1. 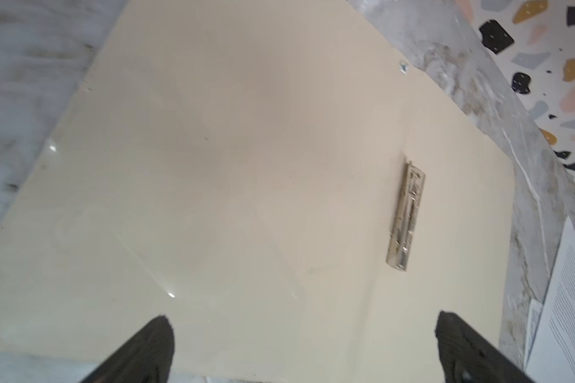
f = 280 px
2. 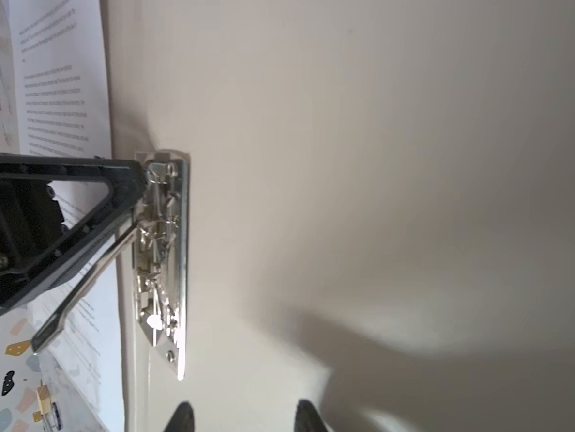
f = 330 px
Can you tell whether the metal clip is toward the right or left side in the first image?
right
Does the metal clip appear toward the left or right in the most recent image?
left
